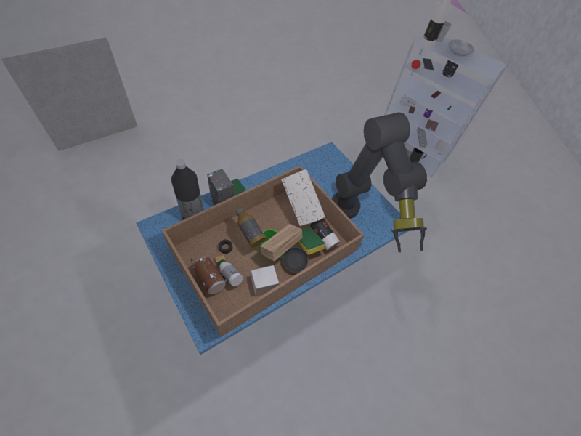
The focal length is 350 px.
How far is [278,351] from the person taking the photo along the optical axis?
196.5 cm

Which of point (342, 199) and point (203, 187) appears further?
point (203, 187)

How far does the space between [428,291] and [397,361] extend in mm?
525

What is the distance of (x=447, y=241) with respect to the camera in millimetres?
2498

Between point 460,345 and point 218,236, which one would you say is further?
point 460,345

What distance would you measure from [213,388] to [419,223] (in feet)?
4.595

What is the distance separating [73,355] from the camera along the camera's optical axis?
1857 millimetres

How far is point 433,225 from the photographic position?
2569 millimetres

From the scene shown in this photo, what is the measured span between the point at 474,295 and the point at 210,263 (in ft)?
6.092

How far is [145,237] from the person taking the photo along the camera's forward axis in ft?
4.331

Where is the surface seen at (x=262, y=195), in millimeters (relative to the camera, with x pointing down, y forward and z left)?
(-93, 1417, 114)

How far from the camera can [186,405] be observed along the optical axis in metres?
1.775

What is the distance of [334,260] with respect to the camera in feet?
4.203

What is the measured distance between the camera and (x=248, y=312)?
111.4 cm

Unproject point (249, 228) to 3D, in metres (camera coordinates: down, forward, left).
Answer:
(0.037, 1.209, 0.143)

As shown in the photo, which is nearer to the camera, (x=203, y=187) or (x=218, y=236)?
(x=218, y=236)

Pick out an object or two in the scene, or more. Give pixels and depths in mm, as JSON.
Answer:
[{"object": "bottle", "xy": [187, 190], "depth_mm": 1193}, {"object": "block", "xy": [281, 242], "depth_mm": 1198}, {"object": "box", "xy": [220, 187], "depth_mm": 1285}]

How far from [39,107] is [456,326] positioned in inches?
120.58
